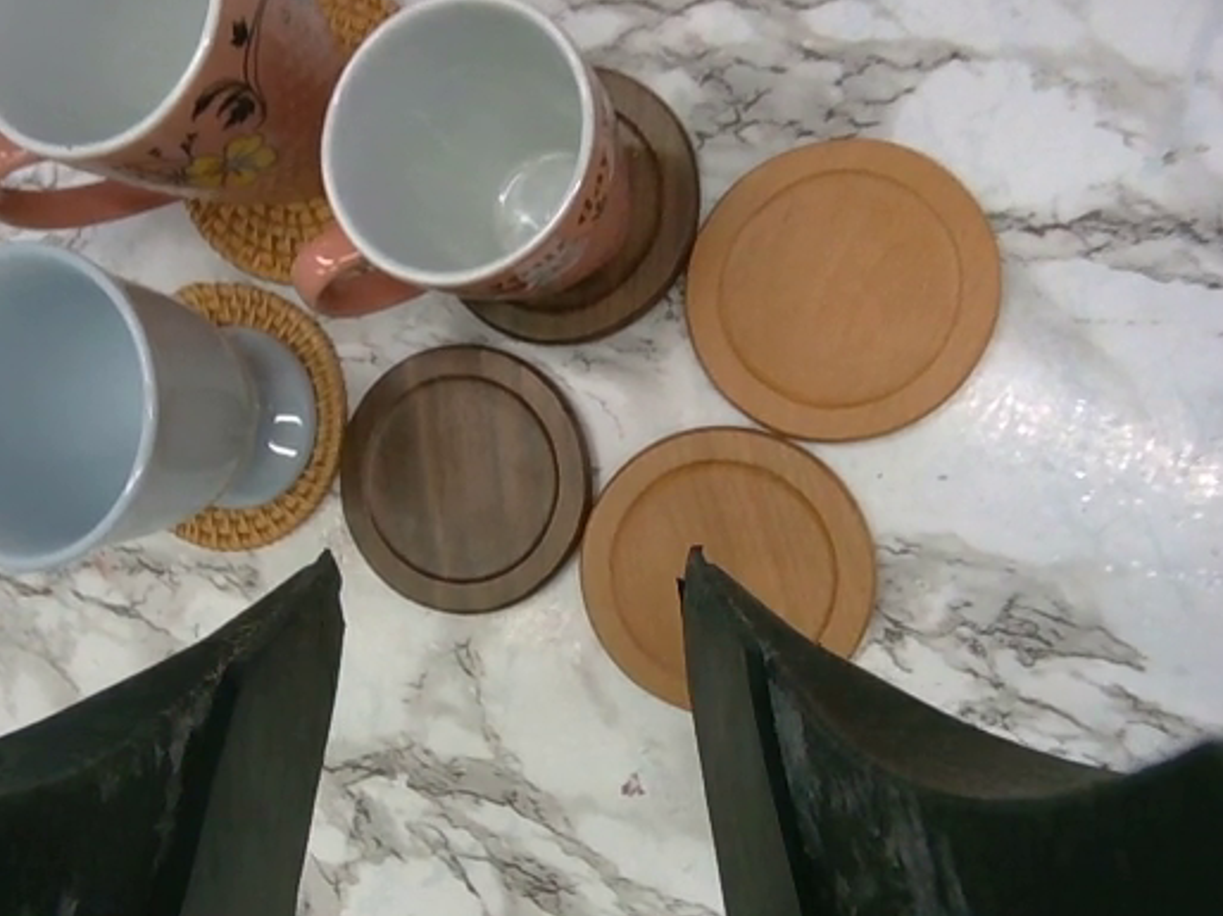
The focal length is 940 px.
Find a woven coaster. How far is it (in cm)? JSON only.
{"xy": [234, 303], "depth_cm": 33.8}
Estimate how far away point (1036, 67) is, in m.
0.266
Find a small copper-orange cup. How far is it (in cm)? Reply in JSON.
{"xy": [472, 146], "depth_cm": 27.4}
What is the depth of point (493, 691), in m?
0.318
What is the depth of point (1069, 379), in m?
0.265
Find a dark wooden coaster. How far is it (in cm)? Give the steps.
Pixel: (465, 467)
Endpoints: (407, 363), (523, 595)
Span in the image = sqrt((523 - 407)^2 + (595 - 363)^2) = 259 px
Physical span: about 8.7 cm
Depth = focal length * physical span / span in the image = 940 * 8.7 / 259 = 31.6 cm
